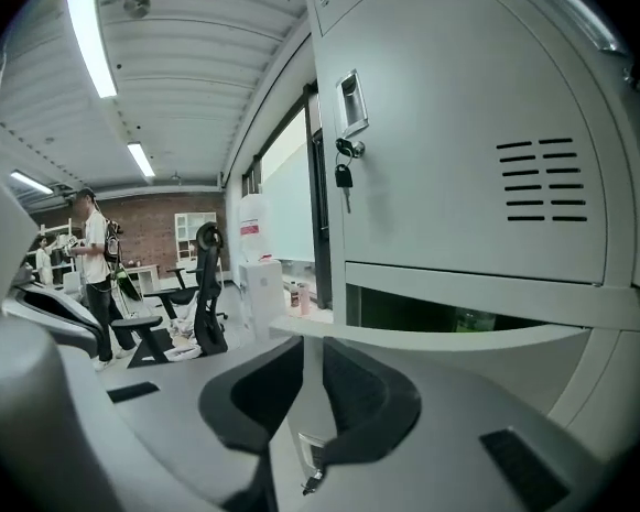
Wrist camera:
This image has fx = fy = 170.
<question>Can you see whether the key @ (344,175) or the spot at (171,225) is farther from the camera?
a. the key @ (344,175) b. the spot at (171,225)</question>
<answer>b</answer>
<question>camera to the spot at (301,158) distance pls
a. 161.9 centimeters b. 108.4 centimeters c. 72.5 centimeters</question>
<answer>a</answer>
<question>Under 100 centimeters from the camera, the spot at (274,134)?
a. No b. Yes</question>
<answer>a</answer>
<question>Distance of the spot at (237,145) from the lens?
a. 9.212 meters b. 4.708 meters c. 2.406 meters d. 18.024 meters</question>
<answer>c</answer>
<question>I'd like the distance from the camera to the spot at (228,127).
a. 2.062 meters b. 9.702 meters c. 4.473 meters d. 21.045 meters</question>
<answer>a</answer>
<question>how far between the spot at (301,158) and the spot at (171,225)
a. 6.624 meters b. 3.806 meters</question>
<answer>b</answer>
